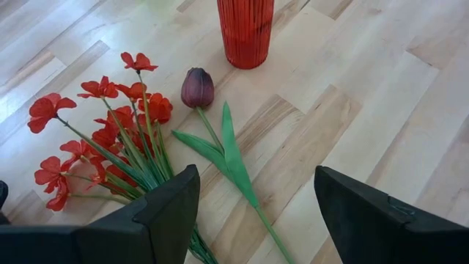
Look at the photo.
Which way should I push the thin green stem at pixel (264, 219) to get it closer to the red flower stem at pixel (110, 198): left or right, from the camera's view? left
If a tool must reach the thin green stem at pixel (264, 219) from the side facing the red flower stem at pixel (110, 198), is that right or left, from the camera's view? left
